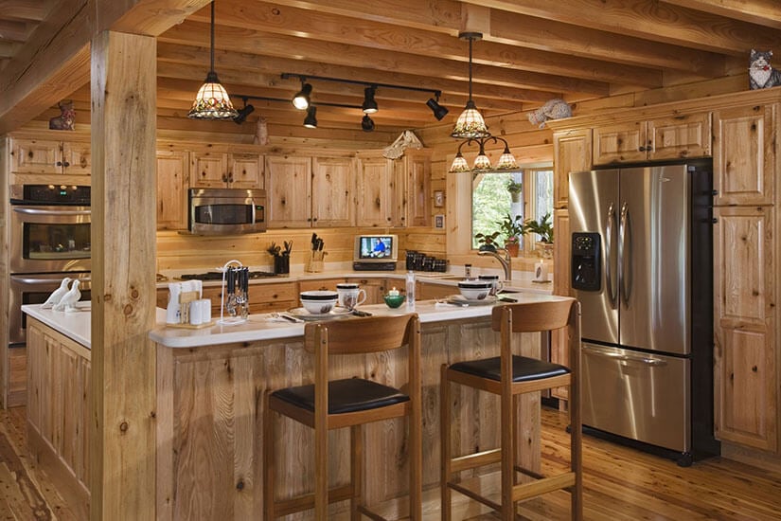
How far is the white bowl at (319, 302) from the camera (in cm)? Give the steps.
Edge pixels: (300, 300), (337, 300)
Actual size: about 17.9 cm
Size in the image = 337 - 300 = 37 px
Focal length: about 730 px
Depth = focal length * actual size / size in the image = 730 * 17.9 / 37 = 353.2 cm
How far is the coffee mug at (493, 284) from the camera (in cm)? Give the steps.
Edge pixels: (478, 279), (500, 280)
Actual size: about 15.0 cm
Size in the image = sqrt((500 - 478)^2 + (280 - 279)^2) = 22 px
Depth = focal length * actual size / size in the image = 730 * 15.0 / 22 = 497.7 cm
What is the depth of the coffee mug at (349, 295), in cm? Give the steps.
Edge pixels: (337, 296), (366, 296)
Actual size: about 14.1 cm
Size in the image = 366 - 337 = 29 px
Depth = focal length * actual size / size in the image = 730 * 14.1 / 29 = 354.9 cm
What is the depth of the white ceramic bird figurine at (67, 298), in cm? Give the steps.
Edge pixels: (78, 279), (54, 310)
Actual size: about 22.8 cm
Size in the image = sqrt((78 - 54)^2 + (310 - 279)^2) = 39 px
Depth = focal length * actual size / size in the image = 730 * 22.8 / 39 = 426.8 cm
